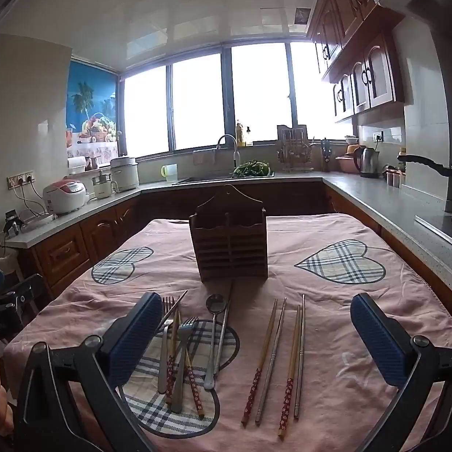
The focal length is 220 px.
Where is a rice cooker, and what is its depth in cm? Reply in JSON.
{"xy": [124, 166], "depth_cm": 166.1}
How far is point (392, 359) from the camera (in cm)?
6.2
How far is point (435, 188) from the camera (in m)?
0.68
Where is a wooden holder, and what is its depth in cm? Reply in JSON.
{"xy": [228, 227], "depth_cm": 42.2}
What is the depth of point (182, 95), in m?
2.09
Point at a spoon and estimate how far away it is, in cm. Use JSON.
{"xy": [215, 303], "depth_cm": 35.8}
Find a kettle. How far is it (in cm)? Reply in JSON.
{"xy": [365, 157], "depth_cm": 146.3}
